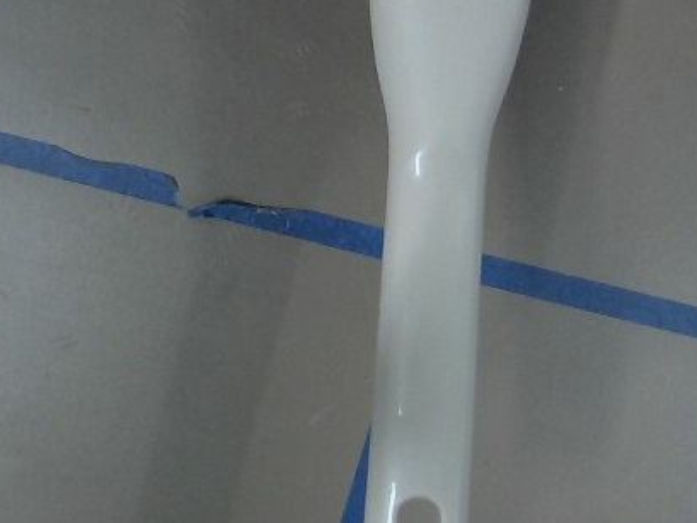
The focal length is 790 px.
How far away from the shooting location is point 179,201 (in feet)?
0.808

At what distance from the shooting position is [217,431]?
0.267 metres

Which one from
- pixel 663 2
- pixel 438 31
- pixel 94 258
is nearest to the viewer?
pixel 438 31

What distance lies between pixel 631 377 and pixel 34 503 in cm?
20.9

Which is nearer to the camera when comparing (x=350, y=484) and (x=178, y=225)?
(x=178, y=225)

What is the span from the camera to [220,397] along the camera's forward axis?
0.264 m

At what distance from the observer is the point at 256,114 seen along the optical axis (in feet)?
0.783

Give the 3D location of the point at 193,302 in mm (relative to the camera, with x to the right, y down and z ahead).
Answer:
(-50, 13, 255)

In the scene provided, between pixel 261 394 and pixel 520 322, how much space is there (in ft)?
0.289

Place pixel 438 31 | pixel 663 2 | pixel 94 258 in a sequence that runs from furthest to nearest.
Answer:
pixel 94 258 > pixel 663 2 > pixel 438 31

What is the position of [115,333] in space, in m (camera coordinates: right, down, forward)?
(-0.077, 0.024, 0.258)

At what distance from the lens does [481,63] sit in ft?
0.593

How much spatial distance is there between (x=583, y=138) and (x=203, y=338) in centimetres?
13.4

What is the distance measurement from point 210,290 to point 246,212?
0.029m

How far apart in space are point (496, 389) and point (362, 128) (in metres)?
0.096

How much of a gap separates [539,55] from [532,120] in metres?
0.019

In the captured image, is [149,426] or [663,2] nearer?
[663,2]

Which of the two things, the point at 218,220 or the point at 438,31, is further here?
the point at 218,220

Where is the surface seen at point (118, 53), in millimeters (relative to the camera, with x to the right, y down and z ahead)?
(-69, -62, 234)

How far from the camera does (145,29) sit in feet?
0.762

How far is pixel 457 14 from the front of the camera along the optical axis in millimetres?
178

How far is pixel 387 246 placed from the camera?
7.20 inches

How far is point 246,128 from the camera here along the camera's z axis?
24.0cm
